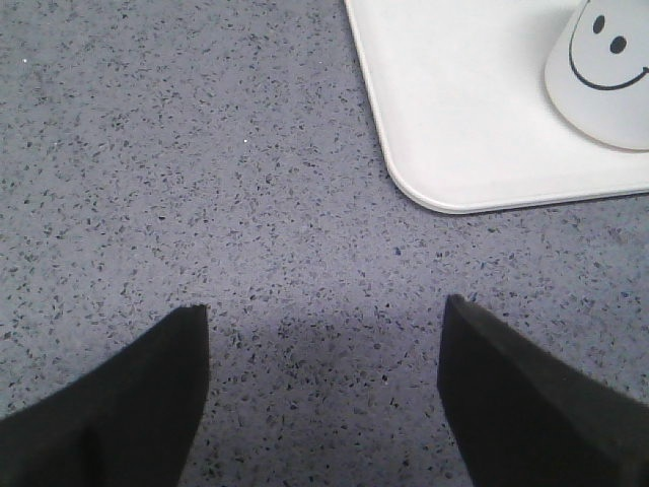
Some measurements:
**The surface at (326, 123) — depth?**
10.8 in

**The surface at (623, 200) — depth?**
10.5 in

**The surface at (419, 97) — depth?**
11.3 in

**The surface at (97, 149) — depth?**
10.0 in

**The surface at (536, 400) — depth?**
2.8 in

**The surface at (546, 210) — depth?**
10.3 in

